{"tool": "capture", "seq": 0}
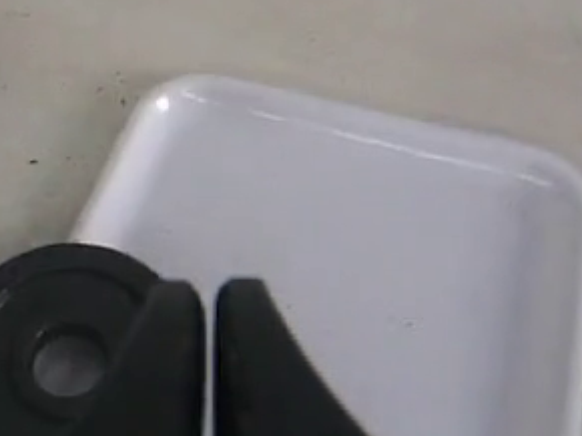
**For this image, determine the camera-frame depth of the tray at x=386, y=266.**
0.404 m or so.

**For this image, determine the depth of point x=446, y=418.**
About 0.371 m.

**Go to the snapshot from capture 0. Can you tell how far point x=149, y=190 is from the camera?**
Approximately 0.423 m.

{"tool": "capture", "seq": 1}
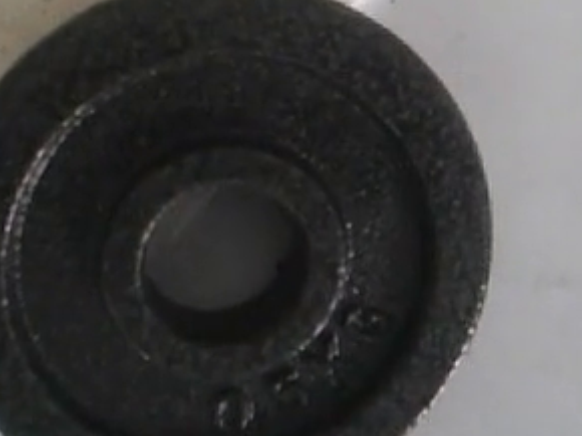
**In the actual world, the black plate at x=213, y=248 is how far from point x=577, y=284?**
It comes to 0.069 m.

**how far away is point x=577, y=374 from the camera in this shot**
The camera is 0.196 m from point x=577, y=374.

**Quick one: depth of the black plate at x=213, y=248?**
The black plate at x=213, y=248 sits about 0.175 m away.

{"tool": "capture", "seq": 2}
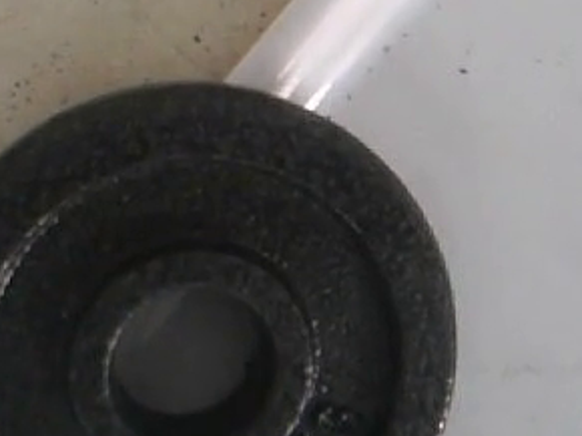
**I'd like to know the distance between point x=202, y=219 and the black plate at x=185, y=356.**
Roughly 0.031 m in a straight line.

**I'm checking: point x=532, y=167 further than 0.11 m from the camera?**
yep

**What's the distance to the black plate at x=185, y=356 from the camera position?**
Roughly 0.179 m from the viewpoint.

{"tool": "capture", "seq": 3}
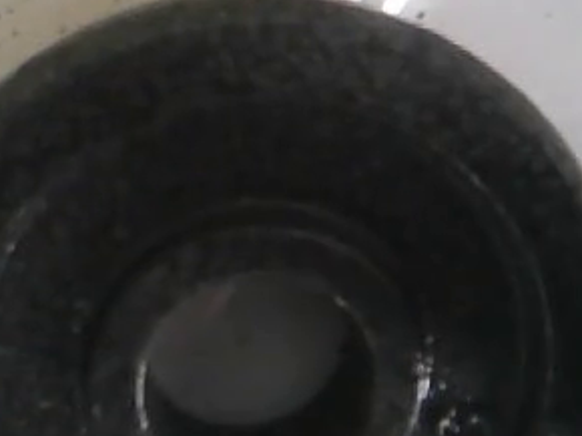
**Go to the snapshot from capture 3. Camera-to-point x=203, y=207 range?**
It's roughly 0.113 m from the lens.

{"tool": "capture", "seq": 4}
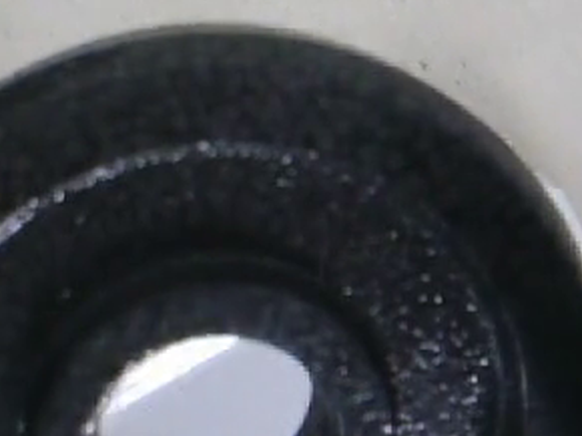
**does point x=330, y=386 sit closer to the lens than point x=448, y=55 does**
yep

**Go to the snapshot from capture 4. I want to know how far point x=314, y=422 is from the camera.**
Looks like 0.087 m.

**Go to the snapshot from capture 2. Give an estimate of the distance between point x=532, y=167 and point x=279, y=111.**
Roughly 0.058 m in a straight line.

